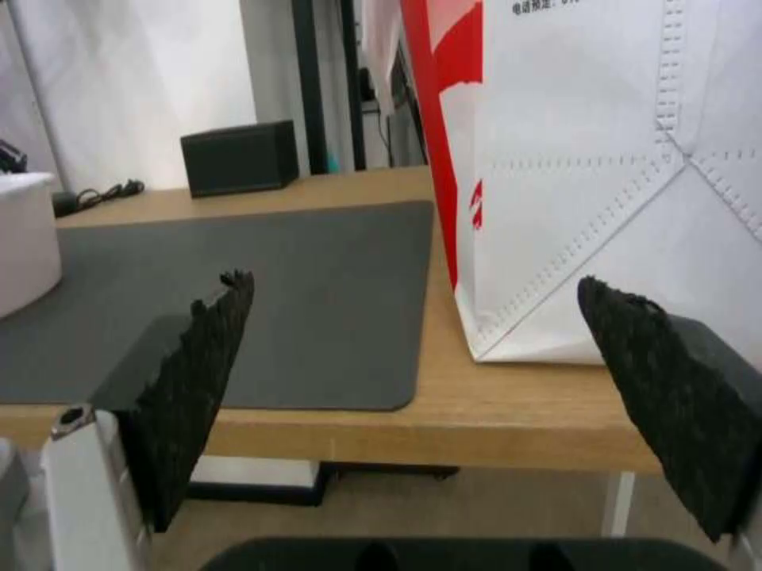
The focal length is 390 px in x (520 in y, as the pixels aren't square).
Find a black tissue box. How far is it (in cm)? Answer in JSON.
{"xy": [252, 157], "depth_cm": 77.8}
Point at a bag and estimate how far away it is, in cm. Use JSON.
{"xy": [594, 125], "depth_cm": 20.2}
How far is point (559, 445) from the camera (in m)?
0.212
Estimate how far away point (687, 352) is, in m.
0.083
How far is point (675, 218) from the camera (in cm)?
19.7
